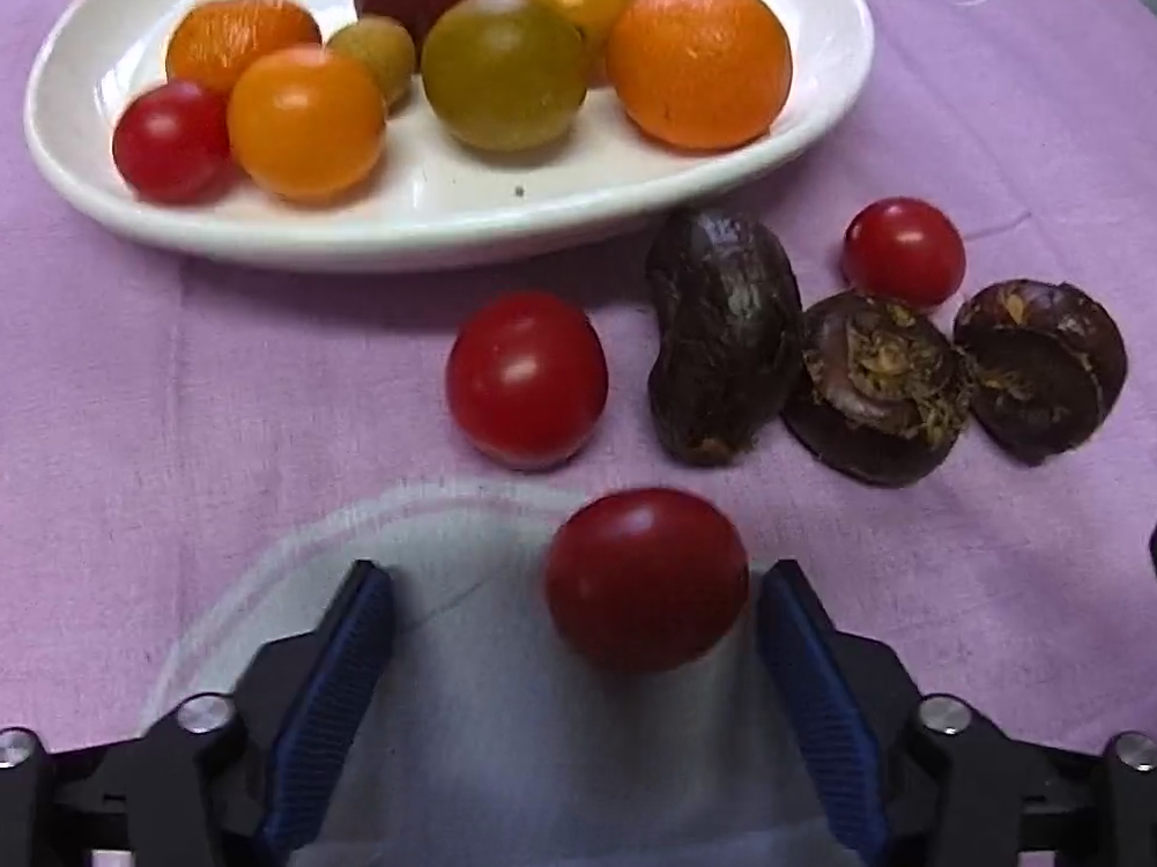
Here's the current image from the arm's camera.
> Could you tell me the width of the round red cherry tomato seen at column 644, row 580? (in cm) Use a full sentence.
The physical width of the round red cherry tomato seen at column 644, row 580 comes out to 3.2 centimeters.
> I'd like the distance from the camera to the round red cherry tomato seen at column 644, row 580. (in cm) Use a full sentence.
In this image, the depth of the round red cherry tomato seen at column 644, row 580 is roughly 10.1 centimeters.
